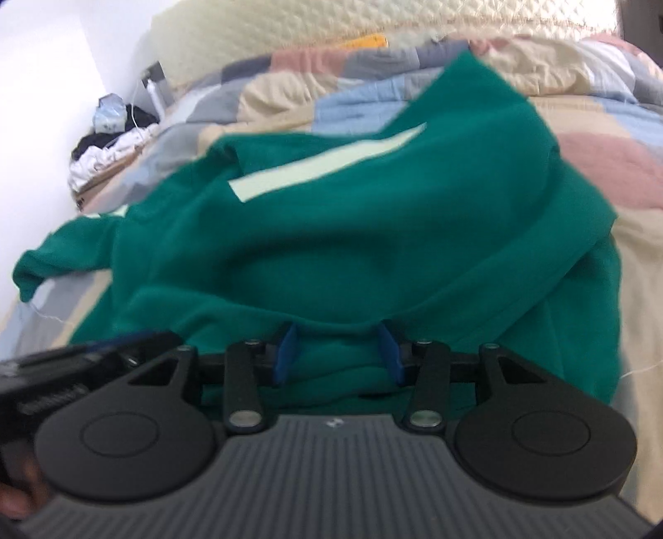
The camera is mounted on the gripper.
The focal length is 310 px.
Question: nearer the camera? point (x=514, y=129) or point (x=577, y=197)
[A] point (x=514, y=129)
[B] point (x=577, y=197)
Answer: [B]

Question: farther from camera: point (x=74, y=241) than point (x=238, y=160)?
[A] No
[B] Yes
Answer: [B]

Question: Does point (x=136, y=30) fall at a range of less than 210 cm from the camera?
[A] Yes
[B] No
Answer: [A]

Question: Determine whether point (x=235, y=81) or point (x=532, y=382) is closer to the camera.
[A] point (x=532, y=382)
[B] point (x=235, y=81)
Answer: [A]

